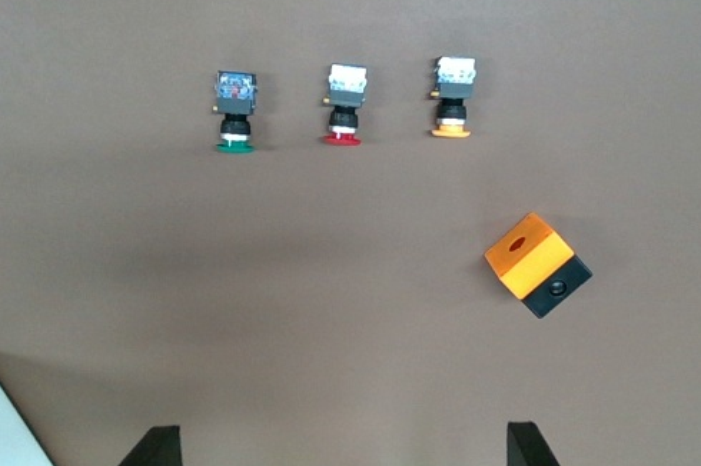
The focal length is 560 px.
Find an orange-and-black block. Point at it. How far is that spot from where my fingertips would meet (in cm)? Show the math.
Where the fingertips would meet: pixel (344, 433), depth: about 16.4 cm
Orange-and-black block: pixel (531, 259), depth: about 54.5 cm
Ahead = object depth - fingertip depth = 54.5 - 16.4 = 38.1 cm
Right of the fingertips: about 15.9 cm
Down from the fingertips: about -3.3 cm
Distance = sqrt(ahead^2 + right^2 + down^2) = sqrt(38.1^2 + 15.9^2 + (-3.3)^2) = 41.4 cm
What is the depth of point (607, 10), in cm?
54.9
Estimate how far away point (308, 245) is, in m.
0.610
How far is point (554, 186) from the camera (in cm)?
60.2
